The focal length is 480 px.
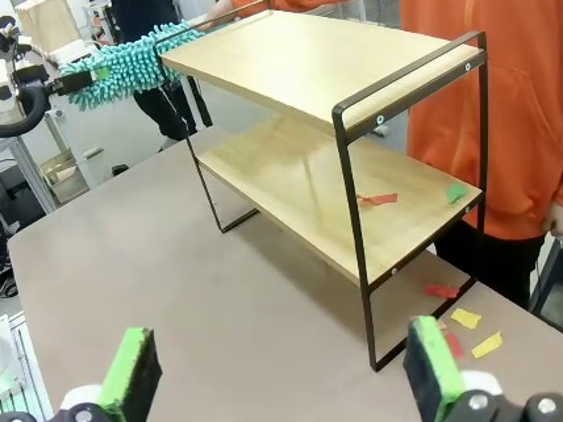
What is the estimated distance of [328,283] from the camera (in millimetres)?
709

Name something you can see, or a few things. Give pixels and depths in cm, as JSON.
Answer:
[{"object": "shelf", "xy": [318, 59], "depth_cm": 49.9}]

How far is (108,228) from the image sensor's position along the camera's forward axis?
1.00m

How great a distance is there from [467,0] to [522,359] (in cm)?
43.1

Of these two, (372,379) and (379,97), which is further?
(372,379)

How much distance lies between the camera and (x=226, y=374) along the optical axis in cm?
62.9

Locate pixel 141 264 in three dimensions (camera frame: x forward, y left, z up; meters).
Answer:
(0.866, 0.260, -0.102)

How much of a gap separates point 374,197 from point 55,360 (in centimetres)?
58.1

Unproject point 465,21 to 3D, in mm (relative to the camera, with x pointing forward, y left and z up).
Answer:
(526, -227, 227)

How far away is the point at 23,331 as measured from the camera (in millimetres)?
911

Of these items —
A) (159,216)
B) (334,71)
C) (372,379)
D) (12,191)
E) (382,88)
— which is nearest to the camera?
(382,88)

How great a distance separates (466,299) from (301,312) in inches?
9.12

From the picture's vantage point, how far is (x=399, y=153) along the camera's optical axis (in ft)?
2.06

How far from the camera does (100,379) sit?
0.67 meters

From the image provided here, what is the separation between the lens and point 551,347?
0.51 m

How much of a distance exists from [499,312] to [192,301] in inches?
18.27

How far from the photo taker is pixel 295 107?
1.391 feet

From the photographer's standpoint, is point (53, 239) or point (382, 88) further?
point (53, 239)
